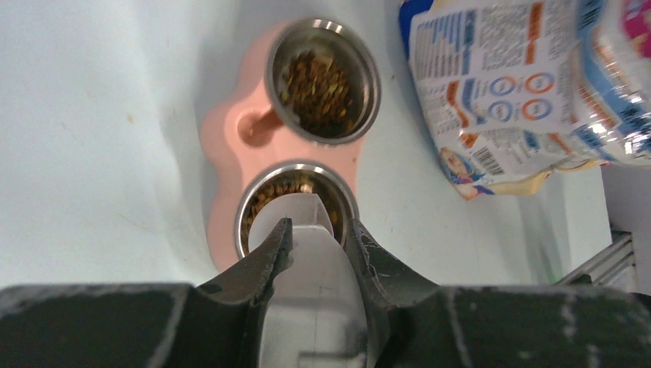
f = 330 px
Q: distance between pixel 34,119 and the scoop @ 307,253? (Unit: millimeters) around 292 mm
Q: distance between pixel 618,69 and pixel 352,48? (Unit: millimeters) around 234 mm
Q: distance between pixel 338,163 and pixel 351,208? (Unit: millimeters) around 51 mm
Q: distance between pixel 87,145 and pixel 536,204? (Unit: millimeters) around 671 mm
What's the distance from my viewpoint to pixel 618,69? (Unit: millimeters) around 250 mm
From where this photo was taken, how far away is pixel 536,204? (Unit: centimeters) around 59.8 cm
